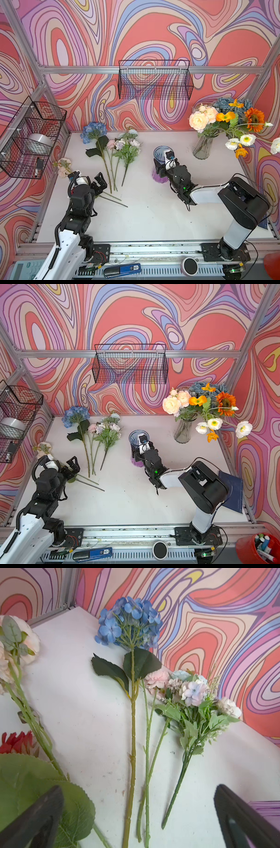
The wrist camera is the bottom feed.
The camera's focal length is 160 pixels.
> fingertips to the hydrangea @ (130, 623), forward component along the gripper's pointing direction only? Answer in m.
0.400m
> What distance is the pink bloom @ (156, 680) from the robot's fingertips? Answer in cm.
33.1cm
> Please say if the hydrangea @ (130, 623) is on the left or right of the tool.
left
